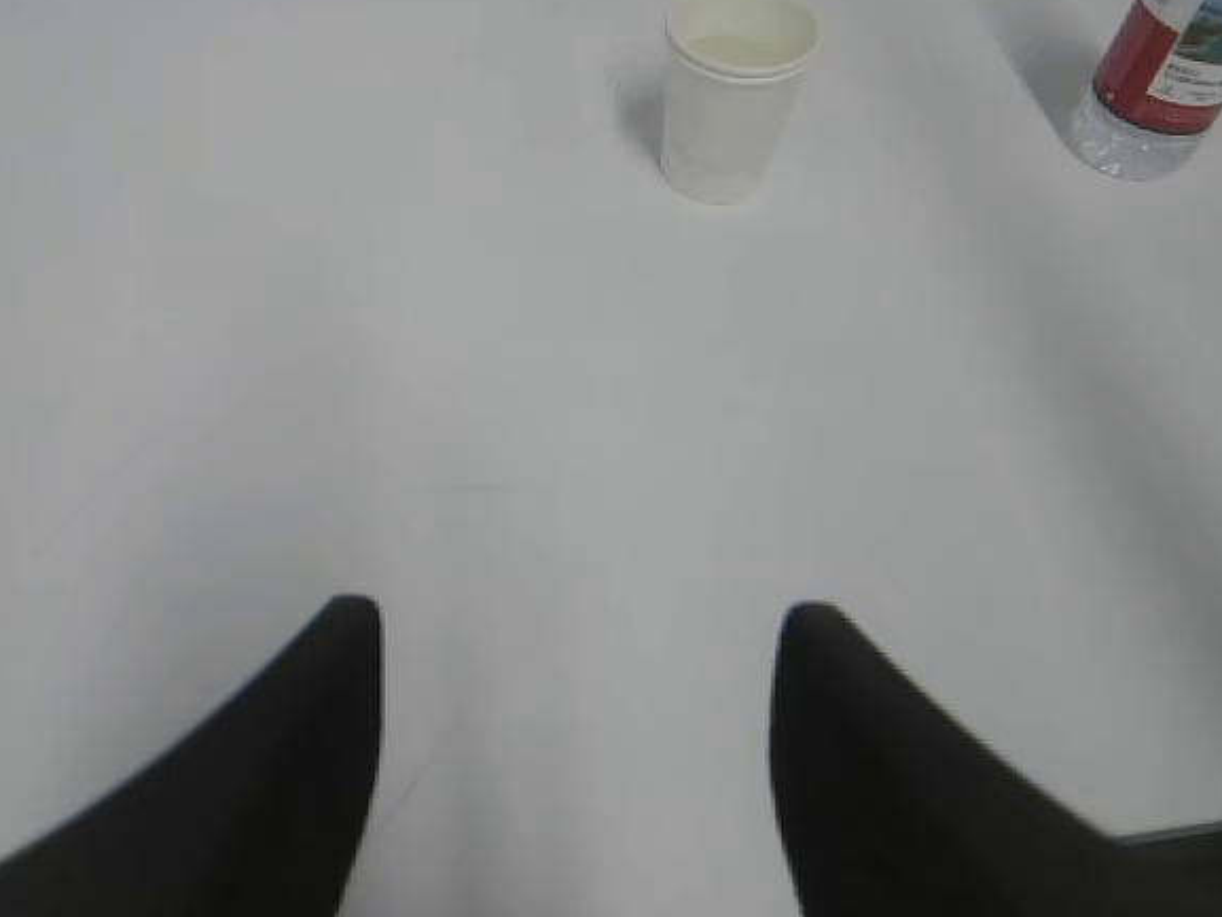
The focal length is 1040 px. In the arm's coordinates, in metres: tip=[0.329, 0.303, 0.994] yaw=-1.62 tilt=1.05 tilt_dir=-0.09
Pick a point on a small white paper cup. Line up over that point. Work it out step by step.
Small white paper cup: at (735, 90)
Spot straight below the gripper: below the picture
Gap right in the picture ~ 0.080 m
Gap up in the picture ~ 0.333 m
Picture right, in the arm's axes = (cos(yaw), sin(yaw)) = (cos(-1.62), sin(-1.62)) = (-0.049, -0.999)
Picture up, in the arm's axes = (-sin(yaw), cos(yaw)) = (0.999, -0.049)
Move = gap right * picture right + gap up * picture up = 0.080 * (-0.049, -0.999) + 0.333 * (0.999, -0.049) = (0.329, -0.096) m
Goal = tip + move = (0.329, 0.303) + (0.329, -0.096) = (0.658, 0.207) m
Distance to move = sqrt(0.329**2 + (-0.096)**2) = 0.343 m
Lined up before moving (within 0.02 m)? 0.343 >= 0.02, so no
